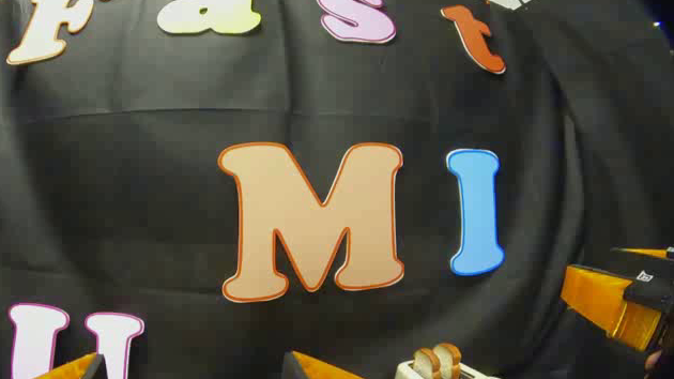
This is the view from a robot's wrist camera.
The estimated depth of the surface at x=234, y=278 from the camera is 55.5 cm.
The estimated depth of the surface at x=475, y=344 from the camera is 62.5 cm.
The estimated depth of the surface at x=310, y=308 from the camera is 60.4 cm.
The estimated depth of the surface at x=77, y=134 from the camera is 49.5 cm.
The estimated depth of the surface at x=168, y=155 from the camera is 55.2 cm.
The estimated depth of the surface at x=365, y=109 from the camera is 70.6 cm.
